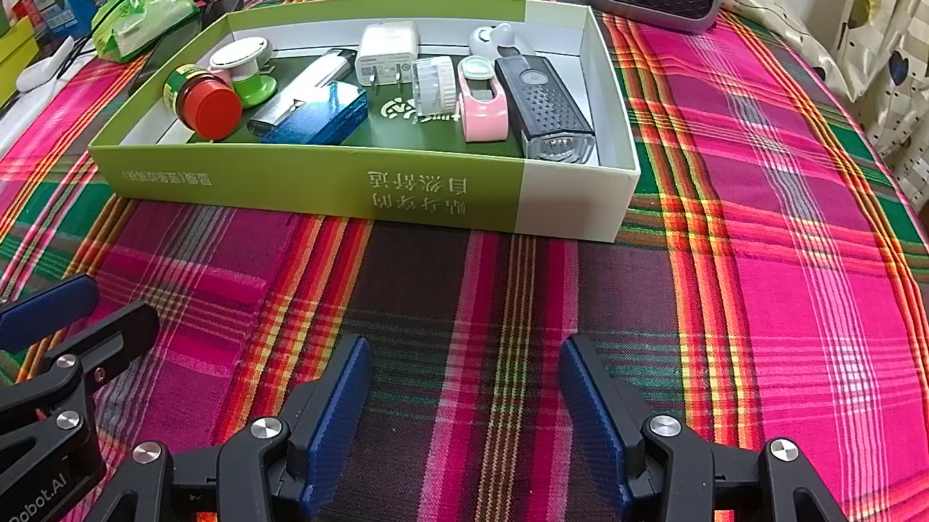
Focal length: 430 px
Check whether the width of the pink clip near <481, 105> is under 5 centimetres.

Yes

I want to know how far the pink clip near <481, 105> is from the camera. Use cm.

16.7

In terms of depth, which comes first from the camera: the green box near <353, 182> or the white charger near <388, 49>?

green box

How far is it from the white charger near <388, 49> over to the black remote near <544, 113>? Use cm.

9.5

